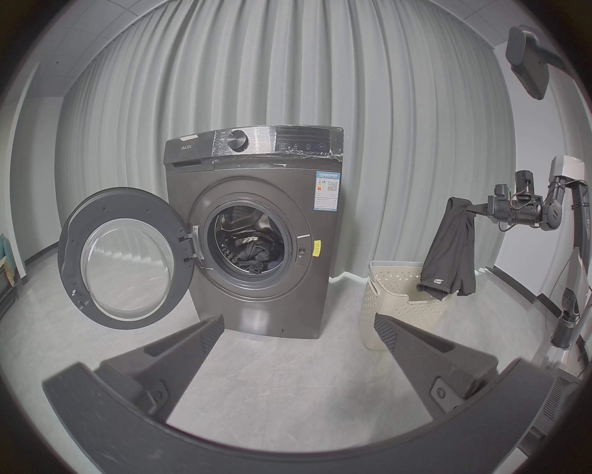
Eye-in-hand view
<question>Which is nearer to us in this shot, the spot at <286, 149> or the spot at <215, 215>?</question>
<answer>the spot at <286, 149></answer>
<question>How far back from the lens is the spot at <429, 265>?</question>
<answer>about 37.9 centimeters</answer>
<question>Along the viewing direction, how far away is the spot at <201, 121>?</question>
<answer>about 83.3 centimeters</answer>
